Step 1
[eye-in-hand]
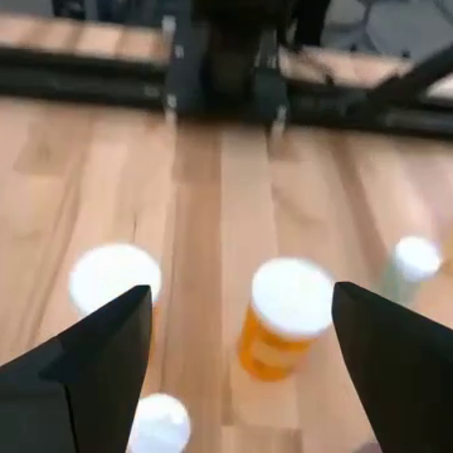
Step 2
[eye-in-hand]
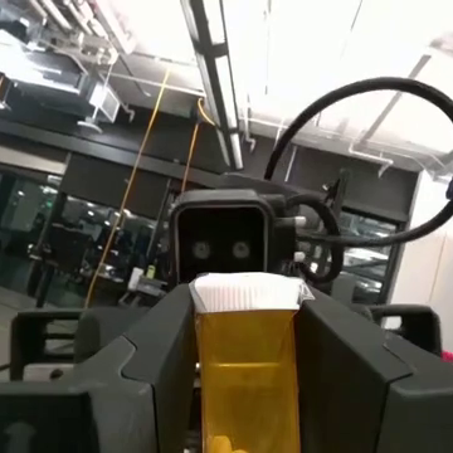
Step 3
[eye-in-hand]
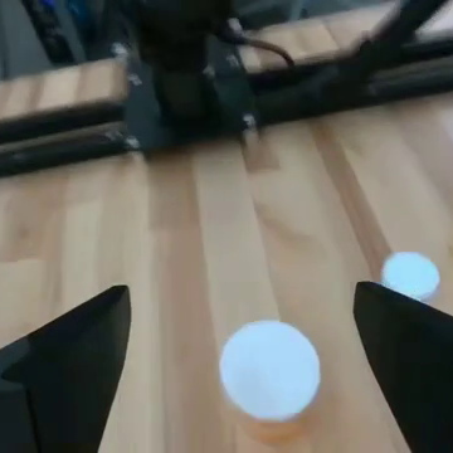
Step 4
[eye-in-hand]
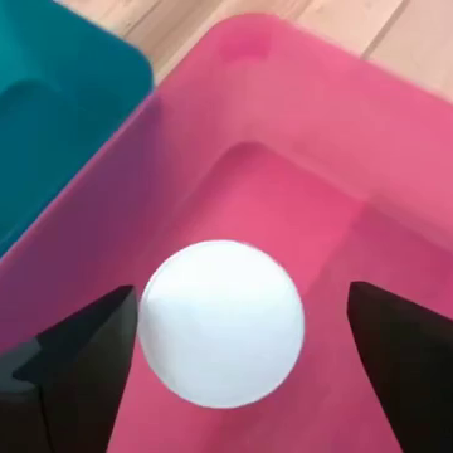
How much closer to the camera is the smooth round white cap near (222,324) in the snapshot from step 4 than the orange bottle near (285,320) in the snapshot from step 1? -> 8.8 cm.
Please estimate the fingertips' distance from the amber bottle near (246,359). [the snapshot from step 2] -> Approximately 1.9 cm.
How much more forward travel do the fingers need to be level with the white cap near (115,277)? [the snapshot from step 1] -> Approximately 8.3 cm.
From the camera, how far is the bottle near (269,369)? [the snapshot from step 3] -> Approximately 18.2 cm.
